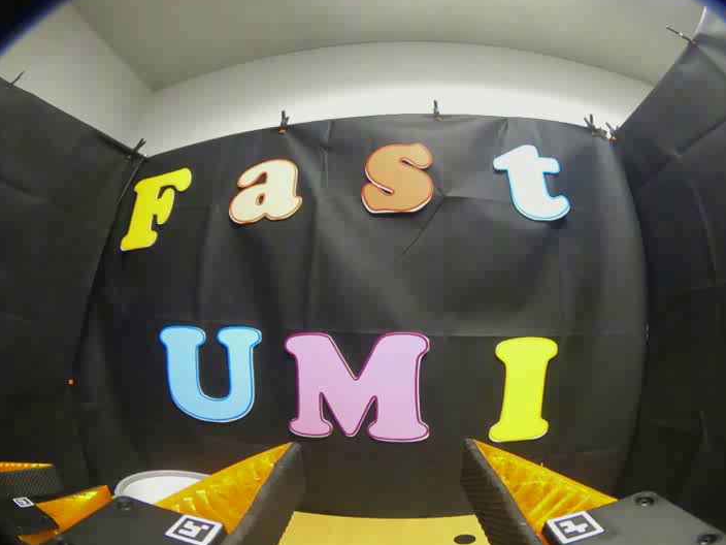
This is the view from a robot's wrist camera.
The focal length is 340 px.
- depth of the surface at (293, 271) (millimeters): 958
- the surface at (473, 158) depth from viewpoint (millimeters): 1016
- depth to the surface at (607, 365) (millimeters): 780
- sensor-to-surface at (431, 354) distance (millimeters): 847
- which farther the surface at (227, 150) vs the surface at (439, 300): surface at (227, 150)
- the surface at (353, 129) distance from lens (millimeters): 1086
